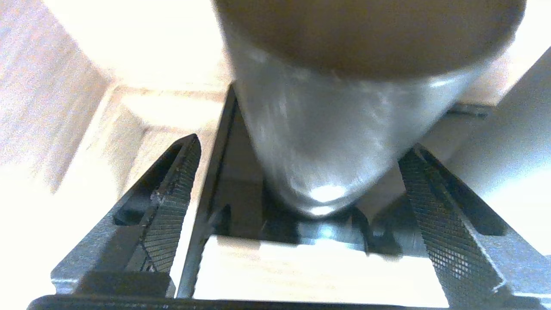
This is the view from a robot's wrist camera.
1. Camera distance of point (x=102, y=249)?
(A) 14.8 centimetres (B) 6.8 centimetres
B
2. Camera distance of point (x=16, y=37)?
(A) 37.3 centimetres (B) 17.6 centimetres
B
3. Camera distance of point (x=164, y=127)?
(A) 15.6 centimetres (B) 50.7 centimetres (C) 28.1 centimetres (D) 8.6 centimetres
C
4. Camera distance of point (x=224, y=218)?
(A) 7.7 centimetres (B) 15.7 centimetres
B
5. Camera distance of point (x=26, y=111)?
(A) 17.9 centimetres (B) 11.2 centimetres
A
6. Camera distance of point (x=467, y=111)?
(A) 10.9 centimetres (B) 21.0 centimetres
B
